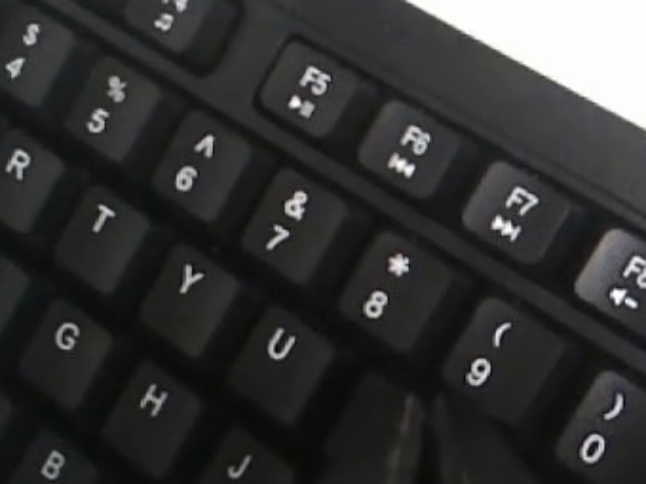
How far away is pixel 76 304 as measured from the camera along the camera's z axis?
161mm

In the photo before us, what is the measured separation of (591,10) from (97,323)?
9.7 centimetres

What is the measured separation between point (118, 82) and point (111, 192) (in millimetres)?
18

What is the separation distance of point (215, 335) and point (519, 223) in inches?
2.01

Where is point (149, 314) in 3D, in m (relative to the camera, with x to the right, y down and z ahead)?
(-0.028, 0.012, 0.154)

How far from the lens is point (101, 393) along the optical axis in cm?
15.7

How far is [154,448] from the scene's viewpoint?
152 mm

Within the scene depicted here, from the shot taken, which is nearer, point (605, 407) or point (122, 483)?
point (605, 407)

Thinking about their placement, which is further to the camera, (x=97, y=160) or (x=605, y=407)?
(x=97, y=160)

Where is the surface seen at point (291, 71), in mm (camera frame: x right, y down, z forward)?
(-5, -27, 149)

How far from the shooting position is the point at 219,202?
0.152 meters

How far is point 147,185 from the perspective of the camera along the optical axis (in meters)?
0.158

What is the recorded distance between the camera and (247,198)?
0.152 m

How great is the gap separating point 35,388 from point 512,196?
3.38 inches

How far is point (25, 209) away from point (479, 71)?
3.15 inches

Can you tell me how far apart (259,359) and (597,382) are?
5.2 cm

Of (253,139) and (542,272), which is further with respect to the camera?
(253,139)

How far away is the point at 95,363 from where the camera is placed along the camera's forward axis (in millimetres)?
157

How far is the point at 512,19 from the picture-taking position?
15.9cm

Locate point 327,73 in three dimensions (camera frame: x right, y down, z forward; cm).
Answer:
(0.1, -2.6, 14.7)

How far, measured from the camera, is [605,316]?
128 mm
